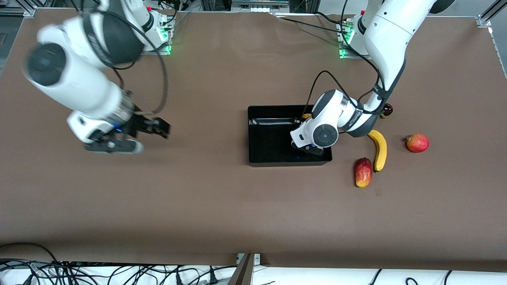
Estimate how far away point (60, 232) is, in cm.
99.2
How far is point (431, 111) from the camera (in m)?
1.163
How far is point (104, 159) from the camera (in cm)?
109.0
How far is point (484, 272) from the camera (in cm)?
96.0
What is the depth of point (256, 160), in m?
1.085
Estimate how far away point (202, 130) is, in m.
1.132
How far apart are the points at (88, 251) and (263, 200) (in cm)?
68.7
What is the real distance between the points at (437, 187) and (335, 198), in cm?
42.1
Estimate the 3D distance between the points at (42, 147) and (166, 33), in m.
0.759
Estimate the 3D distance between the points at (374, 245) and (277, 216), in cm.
38.1
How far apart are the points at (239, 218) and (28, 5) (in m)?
1.537
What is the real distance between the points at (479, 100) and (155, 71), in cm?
151.1
